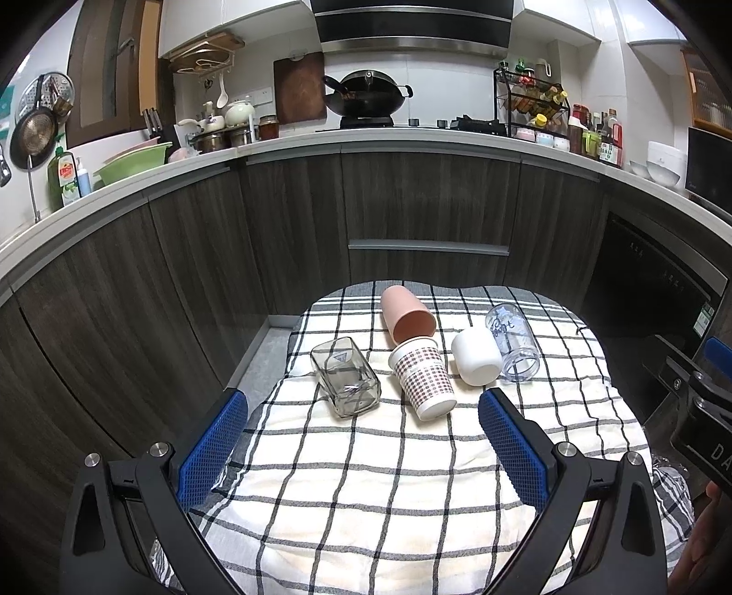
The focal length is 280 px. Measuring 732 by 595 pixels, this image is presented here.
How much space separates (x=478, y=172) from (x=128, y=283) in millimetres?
1008

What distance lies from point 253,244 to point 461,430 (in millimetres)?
978

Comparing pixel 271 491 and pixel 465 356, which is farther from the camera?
pixel 465 356

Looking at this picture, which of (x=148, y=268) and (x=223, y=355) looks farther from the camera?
(x=223, y=355)

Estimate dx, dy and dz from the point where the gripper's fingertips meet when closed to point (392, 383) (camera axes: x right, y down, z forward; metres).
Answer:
(0.042, 0.068, 0.258)

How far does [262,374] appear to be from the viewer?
1.031 meters

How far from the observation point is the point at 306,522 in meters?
0.227

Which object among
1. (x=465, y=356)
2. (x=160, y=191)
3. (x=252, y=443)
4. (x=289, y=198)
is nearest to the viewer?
(x=252, y=443)

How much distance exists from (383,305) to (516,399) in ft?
0.872

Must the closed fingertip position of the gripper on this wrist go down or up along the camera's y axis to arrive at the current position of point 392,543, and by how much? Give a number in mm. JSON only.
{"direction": "down", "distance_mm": 194}

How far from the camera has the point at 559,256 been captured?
876mm

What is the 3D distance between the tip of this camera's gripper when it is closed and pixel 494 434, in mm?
65

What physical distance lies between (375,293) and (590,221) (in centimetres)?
90.3

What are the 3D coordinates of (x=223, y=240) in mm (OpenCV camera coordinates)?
(-460, -229, 826)

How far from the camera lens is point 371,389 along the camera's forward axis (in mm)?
327

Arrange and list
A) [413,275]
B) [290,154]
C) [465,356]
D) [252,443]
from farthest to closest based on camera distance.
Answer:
[413,275]
[290,154]
[465,356]
[252,443]

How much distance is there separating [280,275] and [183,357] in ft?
1.750

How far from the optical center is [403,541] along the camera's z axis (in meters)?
0.206

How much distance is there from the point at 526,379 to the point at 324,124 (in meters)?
1.390

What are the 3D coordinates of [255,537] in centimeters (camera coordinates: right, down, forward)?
(-11.1, 23.5, 20.5)

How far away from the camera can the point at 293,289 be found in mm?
1116

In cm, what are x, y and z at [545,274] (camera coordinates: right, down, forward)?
(71.3, -14.2, 93.0)

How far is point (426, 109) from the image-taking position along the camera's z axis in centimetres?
109.6

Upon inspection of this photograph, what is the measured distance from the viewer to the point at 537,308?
1.674 feet

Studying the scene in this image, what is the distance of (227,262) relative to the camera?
0.862m

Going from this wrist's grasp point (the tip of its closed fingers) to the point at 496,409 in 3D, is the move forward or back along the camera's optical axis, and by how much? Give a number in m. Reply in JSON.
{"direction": "back", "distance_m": 0.039}
